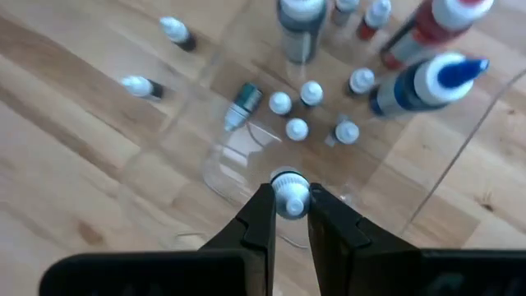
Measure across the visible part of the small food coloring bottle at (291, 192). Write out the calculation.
Actual span ≈ 2.0 cm
Opposite edges: (287, 171), (297, 219)
Span in the image = √((297 - 287)² + (219 - 171)²) = 49 px
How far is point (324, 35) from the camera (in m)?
0.255
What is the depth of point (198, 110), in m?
0.268
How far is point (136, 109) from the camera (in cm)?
27.4
